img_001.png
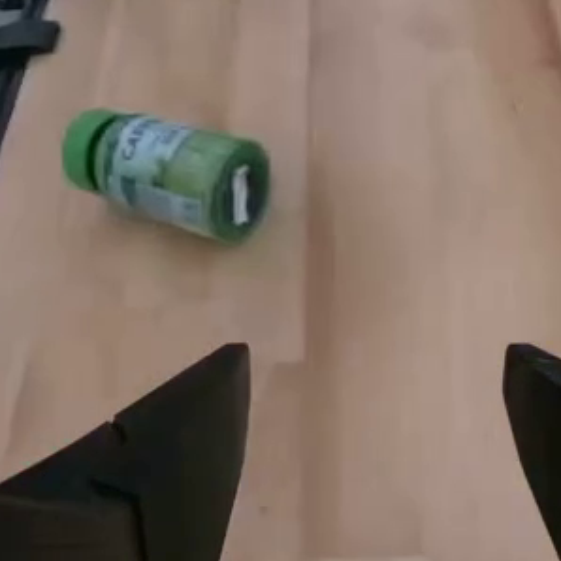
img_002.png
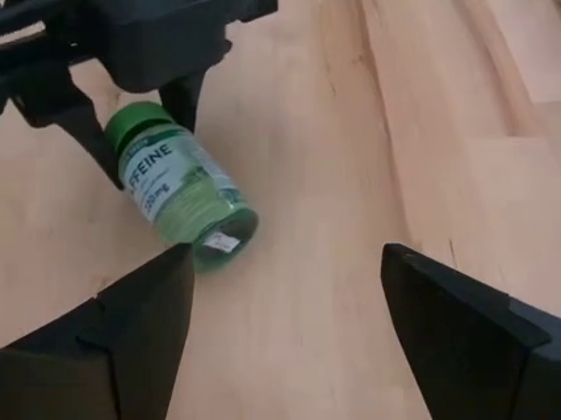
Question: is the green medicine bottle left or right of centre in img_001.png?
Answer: Left

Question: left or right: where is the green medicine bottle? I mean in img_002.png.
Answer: Left

